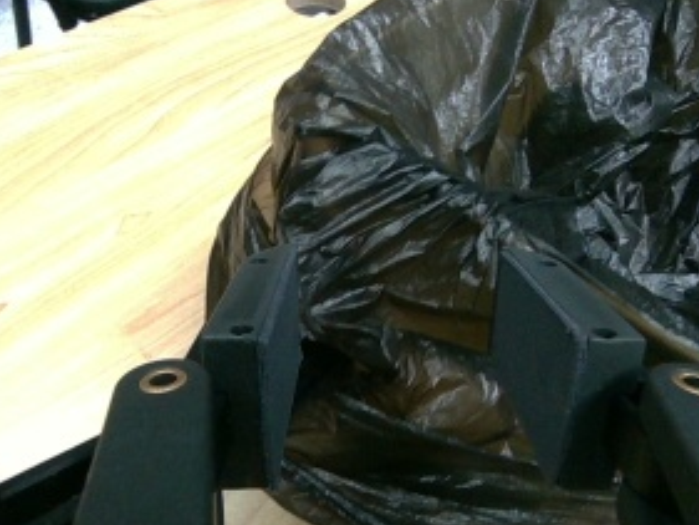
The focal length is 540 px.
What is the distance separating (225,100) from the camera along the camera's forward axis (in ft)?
1.197

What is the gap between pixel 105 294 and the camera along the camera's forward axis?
0.269m

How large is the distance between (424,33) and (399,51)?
13 mm

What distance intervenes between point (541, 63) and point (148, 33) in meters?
0.329

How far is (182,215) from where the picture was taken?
303 millimetres

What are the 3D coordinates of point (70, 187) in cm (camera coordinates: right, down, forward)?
(-16.1, -4.3, 31.0)

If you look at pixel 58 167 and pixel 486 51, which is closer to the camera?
pixel 486 51

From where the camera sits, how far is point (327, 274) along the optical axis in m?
0.124

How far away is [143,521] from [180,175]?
11.55 inches

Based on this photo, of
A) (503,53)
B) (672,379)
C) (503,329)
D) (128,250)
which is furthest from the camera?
(128,250)

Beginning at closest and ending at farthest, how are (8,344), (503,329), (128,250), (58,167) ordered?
(503,329), (8,344), (128,250), (58,167)

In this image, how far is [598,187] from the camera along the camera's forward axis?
0.598ft

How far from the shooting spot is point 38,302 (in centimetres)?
26.4

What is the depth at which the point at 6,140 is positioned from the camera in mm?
330

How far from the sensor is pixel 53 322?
0.846ft

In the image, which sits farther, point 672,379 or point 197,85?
point 197,85

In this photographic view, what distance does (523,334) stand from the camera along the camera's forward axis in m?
0.090

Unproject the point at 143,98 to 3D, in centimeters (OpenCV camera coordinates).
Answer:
(-13.8, -11.0, 36.2)

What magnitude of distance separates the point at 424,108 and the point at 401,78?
0.036 ft

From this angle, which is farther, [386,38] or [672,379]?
[386,38]

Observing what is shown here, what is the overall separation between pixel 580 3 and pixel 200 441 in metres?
0.189

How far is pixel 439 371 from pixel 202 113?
0.937 feet

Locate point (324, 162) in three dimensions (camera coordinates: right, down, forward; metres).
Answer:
(-0.006, -0.022, 0.121)
